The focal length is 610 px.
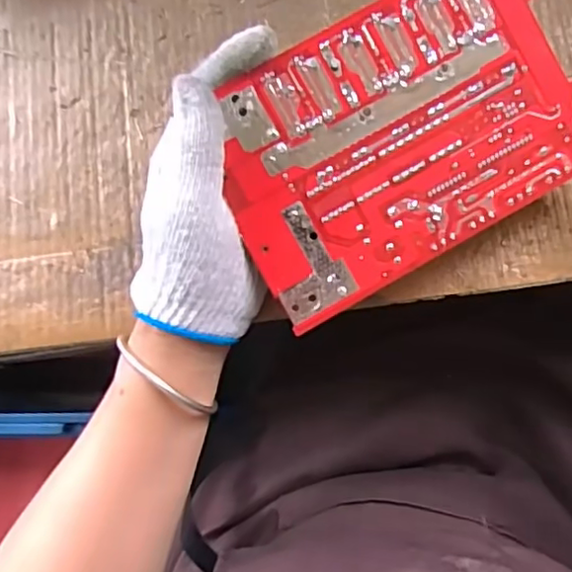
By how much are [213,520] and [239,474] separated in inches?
1.34

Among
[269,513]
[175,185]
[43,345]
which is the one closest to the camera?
[175,185]

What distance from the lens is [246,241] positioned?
0.308 m

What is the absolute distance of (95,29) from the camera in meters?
0.388

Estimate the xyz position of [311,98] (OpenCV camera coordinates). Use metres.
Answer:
(0.013, -0.095, 0.298)

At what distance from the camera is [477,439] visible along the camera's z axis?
0.445 metres

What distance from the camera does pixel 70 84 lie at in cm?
38.7

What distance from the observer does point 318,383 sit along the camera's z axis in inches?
18.56

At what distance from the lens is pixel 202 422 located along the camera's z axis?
0.337 meters

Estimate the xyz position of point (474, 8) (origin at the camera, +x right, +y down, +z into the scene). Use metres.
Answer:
(0.096, -0.142, 0.293)

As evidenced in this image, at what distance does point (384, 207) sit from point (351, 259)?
31 millimetres

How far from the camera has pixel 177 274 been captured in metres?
0.294

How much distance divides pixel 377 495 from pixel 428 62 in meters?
0.269

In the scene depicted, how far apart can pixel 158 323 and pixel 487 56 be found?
21.3cm

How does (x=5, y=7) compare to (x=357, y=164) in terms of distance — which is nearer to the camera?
(x=357, y=164)

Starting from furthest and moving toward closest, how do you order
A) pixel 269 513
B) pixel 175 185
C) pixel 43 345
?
1. pixel 269 513
2. pixel 43 345
3. pixel 175 185

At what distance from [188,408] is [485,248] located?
184 millimetres

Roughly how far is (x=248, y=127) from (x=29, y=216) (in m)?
0.165

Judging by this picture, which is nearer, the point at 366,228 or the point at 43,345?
the point at 366,228

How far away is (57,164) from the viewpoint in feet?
1.259

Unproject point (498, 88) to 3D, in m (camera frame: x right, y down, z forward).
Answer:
(0.109, -0.102, 0.298)

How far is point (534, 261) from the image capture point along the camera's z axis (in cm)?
33.1

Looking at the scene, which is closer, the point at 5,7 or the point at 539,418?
the point at 5,7
